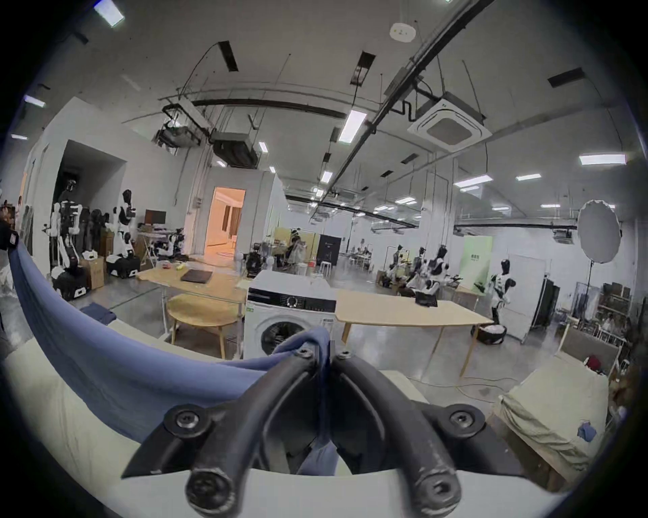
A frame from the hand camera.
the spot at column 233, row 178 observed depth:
542 cm
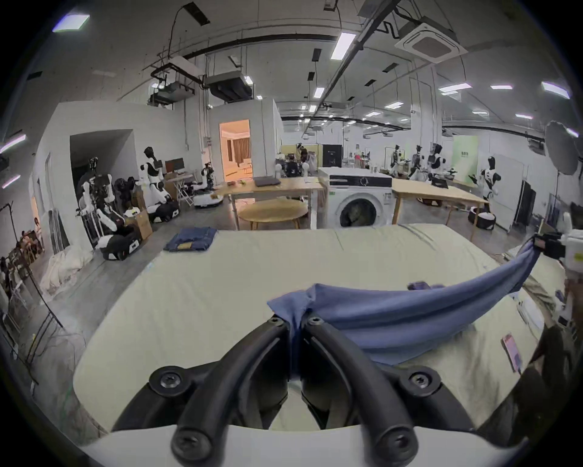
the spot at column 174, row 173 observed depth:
384 cm
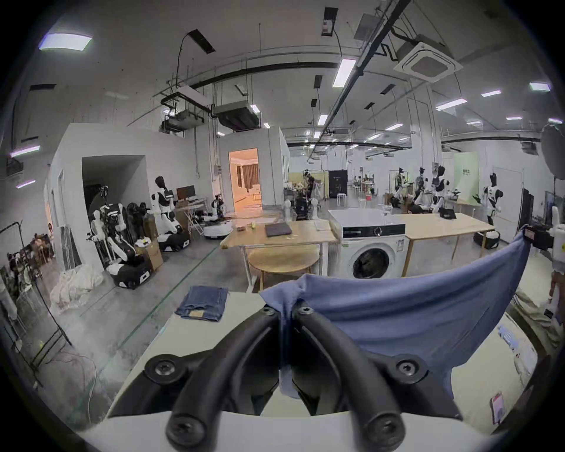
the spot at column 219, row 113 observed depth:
393 cm
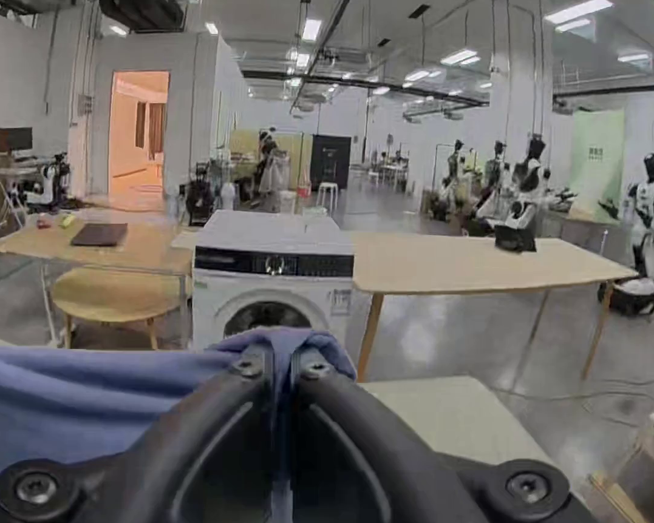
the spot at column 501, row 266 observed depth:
160 cm
